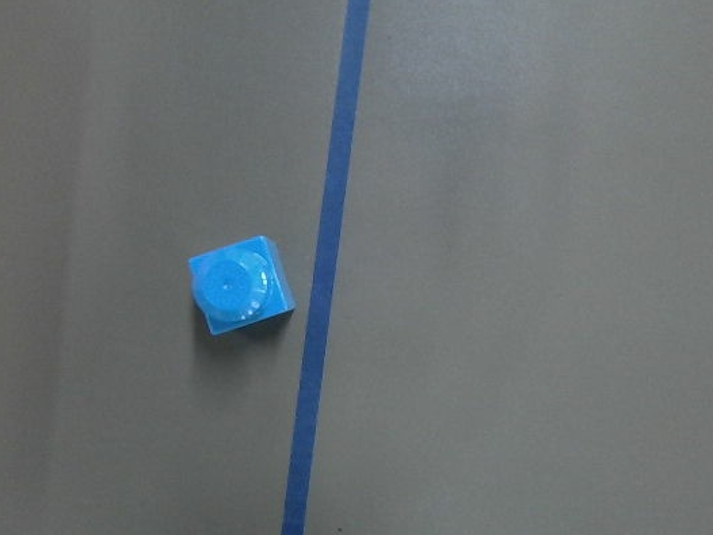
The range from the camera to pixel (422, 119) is 11.2 in.
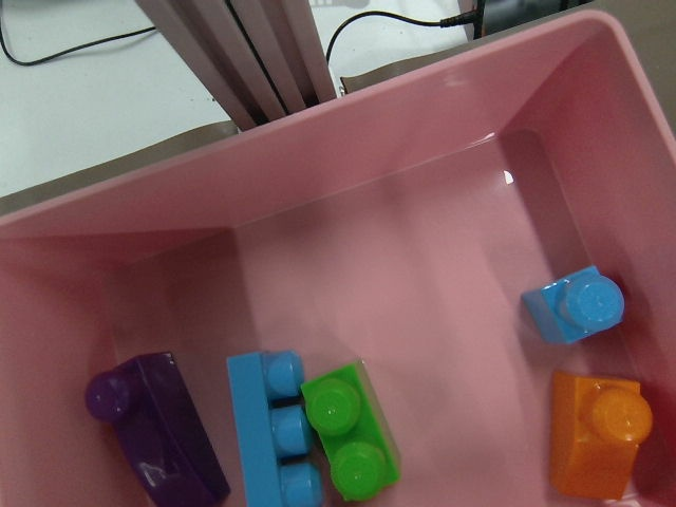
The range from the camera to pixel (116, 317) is 12.8 in.
